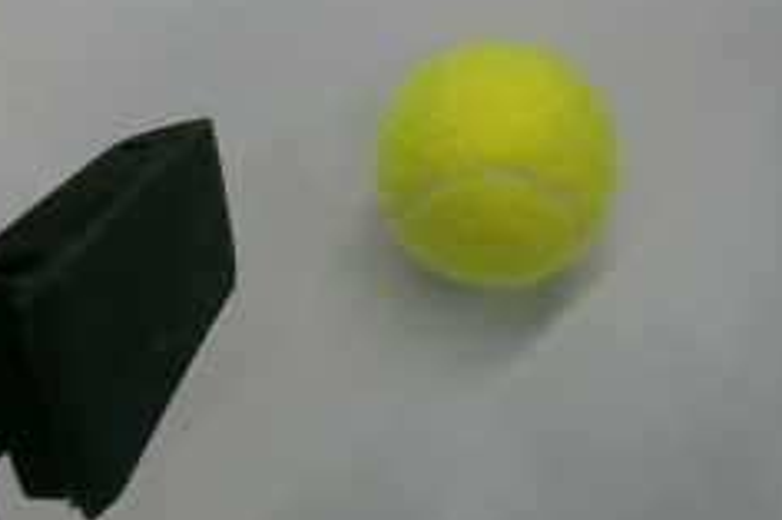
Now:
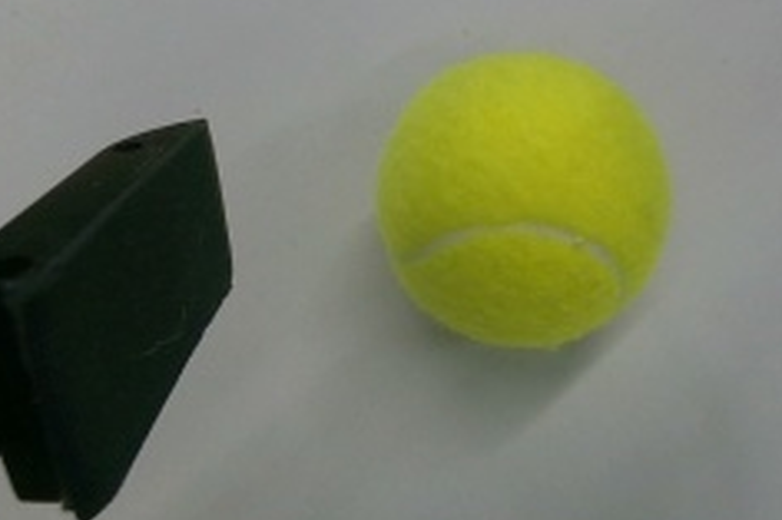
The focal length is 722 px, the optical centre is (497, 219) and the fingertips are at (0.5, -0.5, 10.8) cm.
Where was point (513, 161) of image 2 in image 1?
[480, 123]
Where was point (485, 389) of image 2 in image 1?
[473, 329]
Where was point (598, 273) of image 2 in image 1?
[555, 211]
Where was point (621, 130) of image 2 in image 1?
[568, 96]
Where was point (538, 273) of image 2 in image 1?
[506, 212]
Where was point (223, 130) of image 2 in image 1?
[237, 130]
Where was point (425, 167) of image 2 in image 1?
[411, 134]
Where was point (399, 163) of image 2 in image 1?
[390, 134]
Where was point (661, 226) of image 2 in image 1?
[609, 175]
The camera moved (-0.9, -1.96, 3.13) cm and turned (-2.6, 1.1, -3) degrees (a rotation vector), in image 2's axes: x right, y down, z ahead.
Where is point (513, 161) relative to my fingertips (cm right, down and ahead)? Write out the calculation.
In image 1: (480, 123)
Lens distortion: small
With the camera's turn undone = (480, 123) rotated by (2.6, -1.1, 3) degrees = (472, 88)
Shift in y = 88 − 161 = -73 px
Pixels from centre = 88 − 219 = -131 px
Depth = (focal length × move down − pixels from centre × move ahead) ÷ shift = (722 × (-1.96) − (-131) × 3.13) ÷ (-73) = (-1415.12 − (-410.03)) ÷ (-73) = -1005.09 ÷ (-73) = 13.8 cm
Right of the camera = (x − centre x) × depth ÷ focal length = (513 − 497) × 13.8 ÷ 722 = 0.3 cm
Down from the camera = (y − centre y) × depth ÷ focal length = (161 − 219) × 13.8 ÷ 722 = -1.1 cm
From the fingertips = (right, down, depth) − fingertips = (0.3, -1.1, 13.8) − (0.5, -0.5, 10.8) = (-0.2, -0.6, 3.0) cm
Between the fingers? no
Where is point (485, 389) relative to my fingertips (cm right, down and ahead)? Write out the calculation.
In image 1: (473, 329)
Lens distortion: small
With the camera's turn undone = (473, 329) rotated by (2.6, -1.1, 3) degrees = (454, 294)
Shift in y = 294 − 389 = -95 px
Pixels from centre = 294 − 219 = 75 px
Depth = (focal length × move down − pixels from centre × move ahead) ÷ shift = (722 × (-1.96) − 75 × 3.13) ÷ (-95) = (-1415.12 − 234.75) ÷ (-95) = -1649.87 ÷ (-95) = 17.4 cm
Right of the camera = (x − centre x) × depth ÷ focal length = (485 − 497) × 17.4 ÷ 722 = -0.3 cm
Down from the camera = (y − centre y) × depth ÷ focal length = (389 − 219) × 17.4 ÷ 722 = 4.1 cm
From the fingertips = (right, down, depth) − fingertips = (-0.3, 4.1, 17.4) − (0.5, -0.5, 10.8) = (-0.8, 4.6, 6.6) cm
Between the fingers? no
